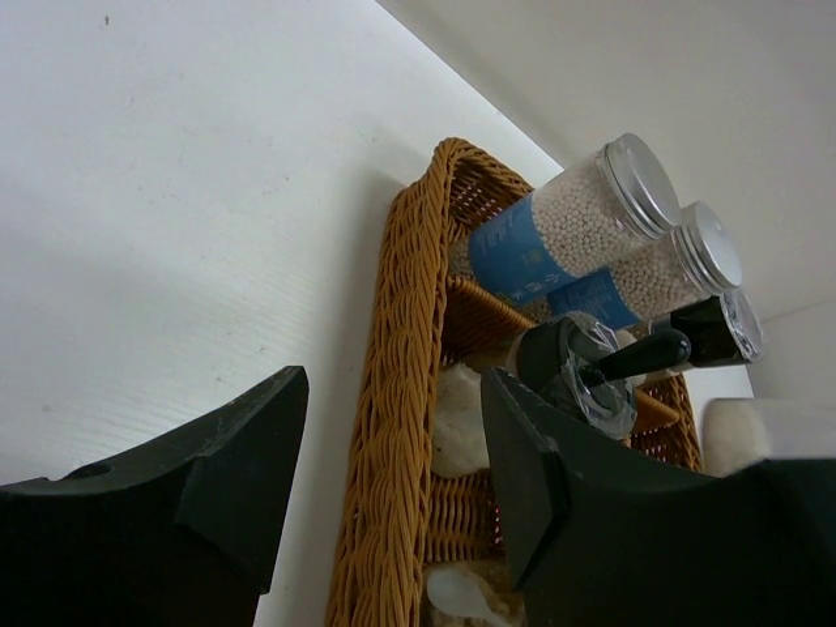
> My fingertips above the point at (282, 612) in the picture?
Yes.
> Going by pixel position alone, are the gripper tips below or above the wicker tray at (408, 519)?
The gripper tips appear above the wicker tray at (408, 519) in the image.
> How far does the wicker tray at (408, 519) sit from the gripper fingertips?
85 mm away.
